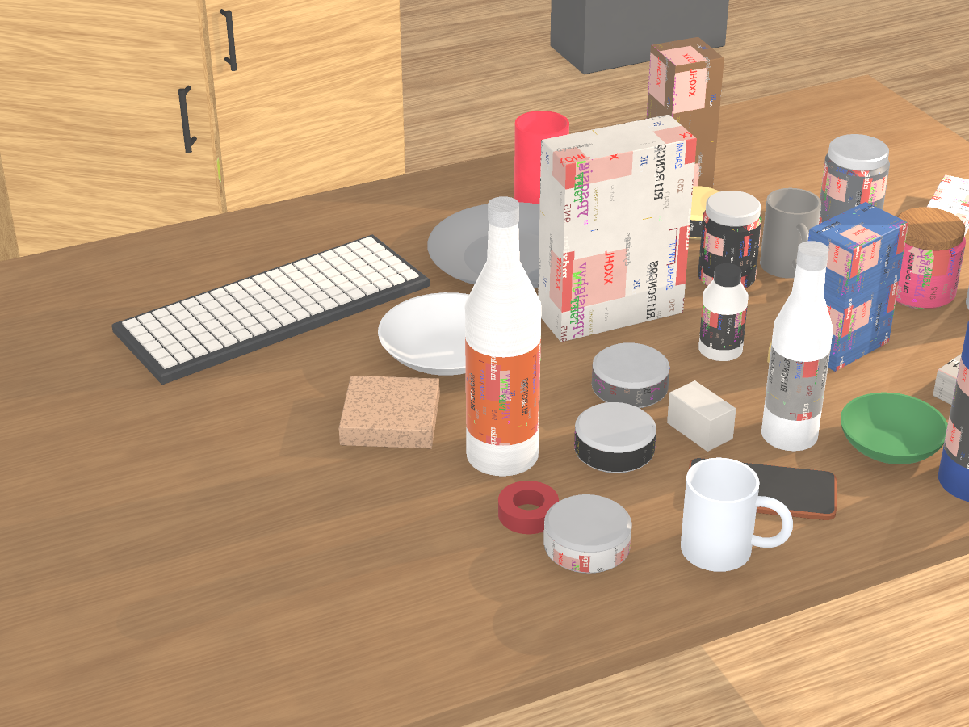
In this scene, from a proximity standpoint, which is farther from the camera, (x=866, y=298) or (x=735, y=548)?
(x=866, y=298)

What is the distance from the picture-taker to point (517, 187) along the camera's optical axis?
2.178m

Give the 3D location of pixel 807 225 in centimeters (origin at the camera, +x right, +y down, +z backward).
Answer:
(38.9, -16.6, -200.3)

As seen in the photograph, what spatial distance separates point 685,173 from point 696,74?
29.7cm

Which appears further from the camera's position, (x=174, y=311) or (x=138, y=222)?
(x=138, y=222)

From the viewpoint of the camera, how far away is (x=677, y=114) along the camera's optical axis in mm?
2140

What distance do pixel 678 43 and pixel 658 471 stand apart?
2.229 feet

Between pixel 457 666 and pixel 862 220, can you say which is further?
pixel 862 220

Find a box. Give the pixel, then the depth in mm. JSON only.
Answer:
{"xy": [701, 415], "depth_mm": 1744}

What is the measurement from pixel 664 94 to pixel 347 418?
0.670 metres

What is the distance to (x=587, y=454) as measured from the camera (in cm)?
172.7

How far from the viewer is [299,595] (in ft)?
5.181

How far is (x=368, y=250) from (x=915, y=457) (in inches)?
28.60

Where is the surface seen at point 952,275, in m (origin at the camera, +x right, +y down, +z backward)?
(0.551, -0.103, -1.960)

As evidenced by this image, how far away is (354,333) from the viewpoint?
194.5 centimetres

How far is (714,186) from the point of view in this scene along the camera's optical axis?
7.328ft

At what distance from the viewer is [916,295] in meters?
1.969

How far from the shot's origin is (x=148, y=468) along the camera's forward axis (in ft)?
5.705
